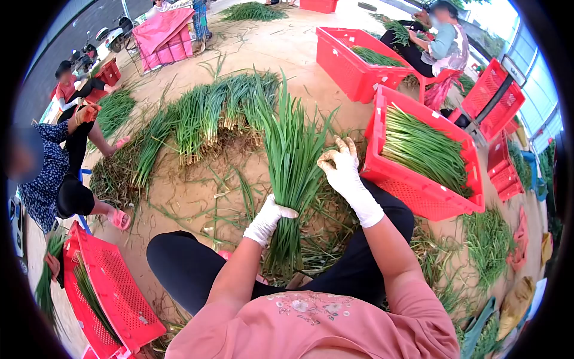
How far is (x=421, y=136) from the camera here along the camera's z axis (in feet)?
1.955

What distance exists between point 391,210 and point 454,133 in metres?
0.753

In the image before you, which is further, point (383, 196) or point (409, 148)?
point (409, 148)

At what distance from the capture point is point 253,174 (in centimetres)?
80.7

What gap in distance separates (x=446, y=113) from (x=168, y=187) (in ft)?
6.549

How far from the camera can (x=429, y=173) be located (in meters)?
0.558

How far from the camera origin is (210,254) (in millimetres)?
437

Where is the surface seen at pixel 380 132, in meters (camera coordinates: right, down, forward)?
(0.308, -0.152, 0.543)

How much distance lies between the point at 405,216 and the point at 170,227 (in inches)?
35.28

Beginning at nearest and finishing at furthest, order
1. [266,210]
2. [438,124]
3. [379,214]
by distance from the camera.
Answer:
[379,214]
[266,210]
[438,124]

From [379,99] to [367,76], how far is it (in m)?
0.310

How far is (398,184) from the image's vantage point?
596 millimetres

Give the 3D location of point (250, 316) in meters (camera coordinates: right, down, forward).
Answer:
(-0.054, 0.203, 0.211)

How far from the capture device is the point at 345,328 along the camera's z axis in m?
0.188

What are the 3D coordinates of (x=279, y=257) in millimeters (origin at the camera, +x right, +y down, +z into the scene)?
(-23, 221, 481)

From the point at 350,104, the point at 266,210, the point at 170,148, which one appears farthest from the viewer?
the point at 350,104

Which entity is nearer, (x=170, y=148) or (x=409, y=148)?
(x=409, y=148)

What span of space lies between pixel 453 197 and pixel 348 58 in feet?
2.865

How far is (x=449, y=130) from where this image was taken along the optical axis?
65.4 centimetres

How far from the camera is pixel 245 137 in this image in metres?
0.868

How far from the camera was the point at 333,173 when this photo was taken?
0.373 metres

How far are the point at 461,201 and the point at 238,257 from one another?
2.603ft
